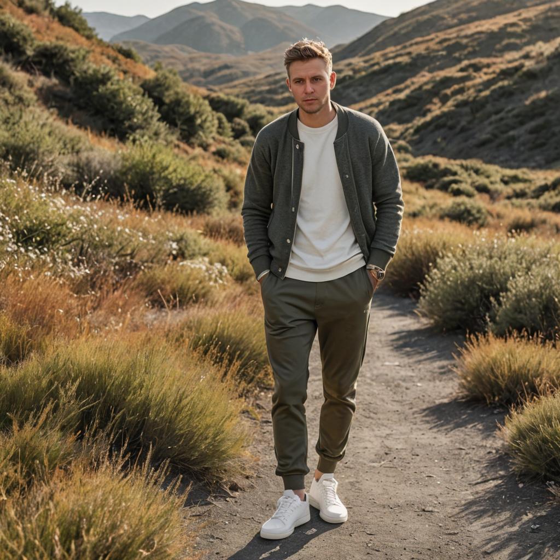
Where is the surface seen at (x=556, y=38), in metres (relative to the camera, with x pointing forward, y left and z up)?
(60.28, -25.46, 22.28)

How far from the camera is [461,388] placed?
5.91m

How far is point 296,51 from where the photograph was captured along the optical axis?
10.5ft

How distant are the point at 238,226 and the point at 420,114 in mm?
40516

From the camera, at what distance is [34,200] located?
7.18 meters

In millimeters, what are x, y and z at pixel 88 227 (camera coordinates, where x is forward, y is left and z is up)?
(7473, 2182, 596)

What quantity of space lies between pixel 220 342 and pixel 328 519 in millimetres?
2421

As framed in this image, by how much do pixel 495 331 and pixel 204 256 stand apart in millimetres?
4355

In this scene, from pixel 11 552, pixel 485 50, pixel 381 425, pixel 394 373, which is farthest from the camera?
pixel 485 50

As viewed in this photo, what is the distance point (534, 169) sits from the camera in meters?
32.2

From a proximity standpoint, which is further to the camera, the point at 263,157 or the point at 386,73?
the point at 386,73

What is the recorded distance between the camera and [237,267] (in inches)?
371

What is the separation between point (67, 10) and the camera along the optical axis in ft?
88.4

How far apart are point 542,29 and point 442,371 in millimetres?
68933

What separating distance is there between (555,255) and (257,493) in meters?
5.62

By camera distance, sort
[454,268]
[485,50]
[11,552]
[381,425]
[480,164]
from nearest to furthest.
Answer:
[11,552], [381,425], [454,268], [480,164], [485,50]

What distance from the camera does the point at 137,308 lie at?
21.4 ft

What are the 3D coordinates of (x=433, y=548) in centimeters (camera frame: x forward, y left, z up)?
(341, -80, -140)

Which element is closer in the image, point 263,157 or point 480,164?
point 263,157

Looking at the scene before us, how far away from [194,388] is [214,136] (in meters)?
21.0

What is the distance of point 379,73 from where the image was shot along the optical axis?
6825 centimetres

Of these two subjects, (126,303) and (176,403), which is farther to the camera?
(126,303)

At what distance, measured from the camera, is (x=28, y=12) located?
24312 mm
